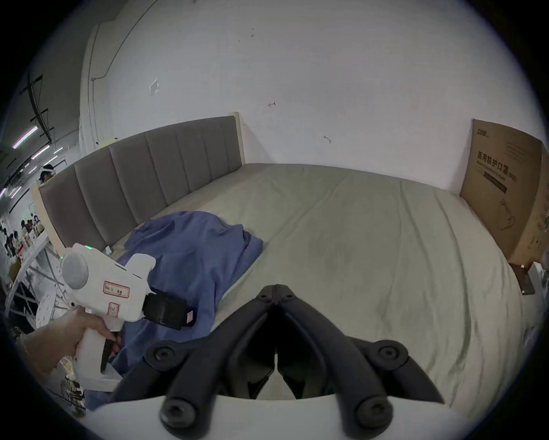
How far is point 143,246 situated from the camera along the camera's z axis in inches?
14.89

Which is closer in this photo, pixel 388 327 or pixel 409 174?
pixel 388 327

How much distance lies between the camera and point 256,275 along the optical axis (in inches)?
11.98

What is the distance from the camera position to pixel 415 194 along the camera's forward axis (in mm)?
538

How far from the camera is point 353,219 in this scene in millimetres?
428

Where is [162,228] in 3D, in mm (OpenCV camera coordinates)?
(-360, 26, 442)

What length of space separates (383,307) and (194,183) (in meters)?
0.875

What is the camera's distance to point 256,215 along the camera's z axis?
19.38 inches

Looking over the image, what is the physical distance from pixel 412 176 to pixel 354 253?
0.780 meters

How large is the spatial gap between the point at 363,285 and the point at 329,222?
20.7cm

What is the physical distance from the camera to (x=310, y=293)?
260mm

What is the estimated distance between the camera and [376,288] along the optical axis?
0.245 meters

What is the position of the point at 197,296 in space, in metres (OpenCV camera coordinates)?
(-0.145, 0.143, 0.263)

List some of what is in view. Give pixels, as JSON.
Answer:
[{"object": "cardboard box", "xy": [505, 191]}]

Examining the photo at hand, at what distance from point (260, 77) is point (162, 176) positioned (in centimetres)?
81.4

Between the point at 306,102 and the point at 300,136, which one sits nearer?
the point at 306,102

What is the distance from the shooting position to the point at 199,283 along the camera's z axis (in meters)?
0.289

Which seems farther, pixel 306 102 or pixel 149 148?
pixel 306 102
